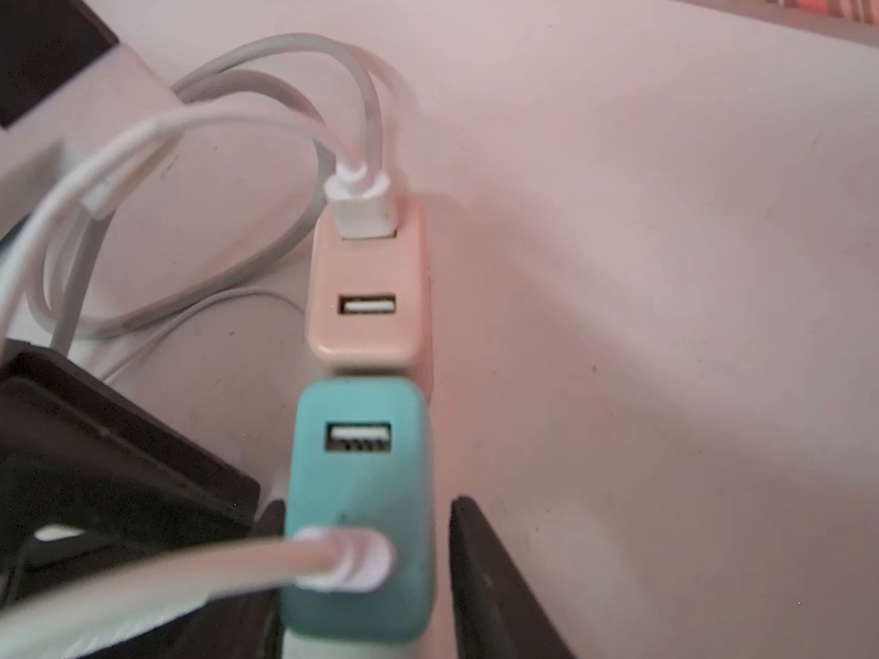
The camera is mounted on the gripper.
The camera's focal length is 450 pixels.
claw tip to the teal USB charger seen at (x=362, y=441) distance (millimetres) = 22
